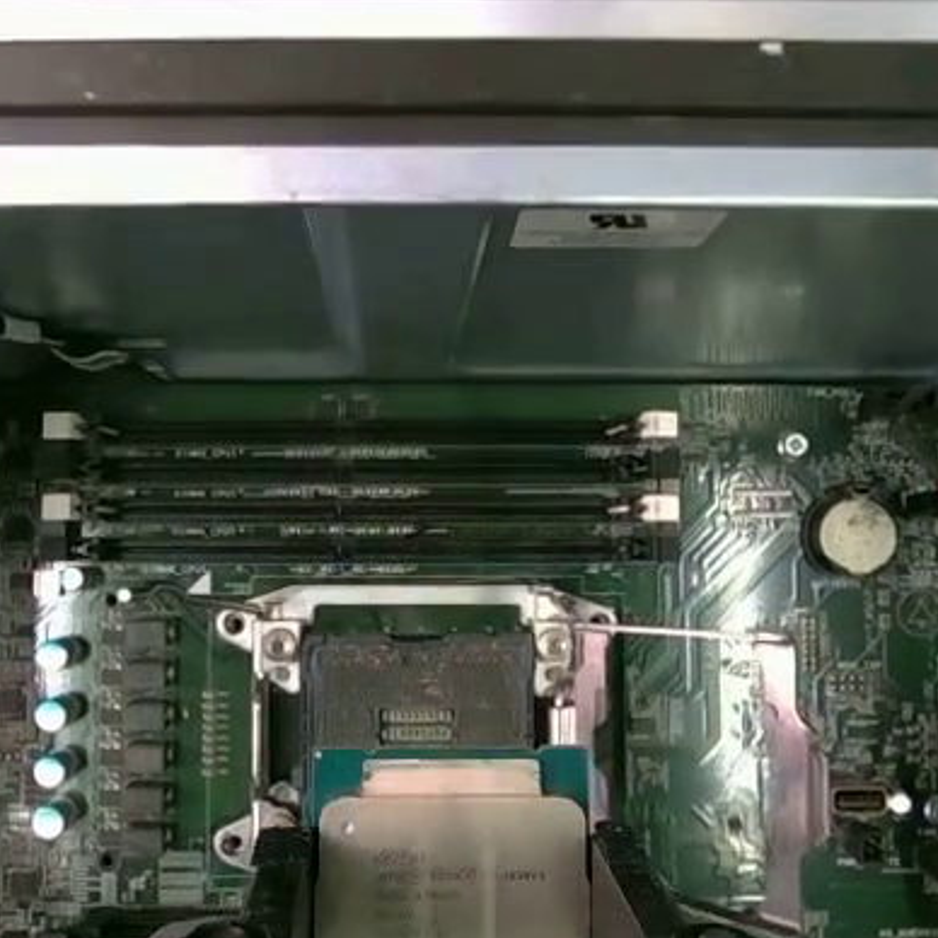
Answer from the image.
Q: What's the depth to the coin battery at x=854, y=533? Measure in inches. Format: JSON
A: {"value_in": 10}
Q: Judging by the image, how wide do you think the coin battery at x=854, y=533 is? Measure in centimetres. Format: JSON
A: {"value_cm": 2}
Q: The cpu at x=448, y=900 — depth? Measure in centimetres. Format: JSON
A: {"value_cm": 15}
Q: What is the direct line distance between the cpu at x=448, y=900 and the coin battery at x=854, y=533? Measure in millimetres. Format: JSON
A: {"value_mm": 155}
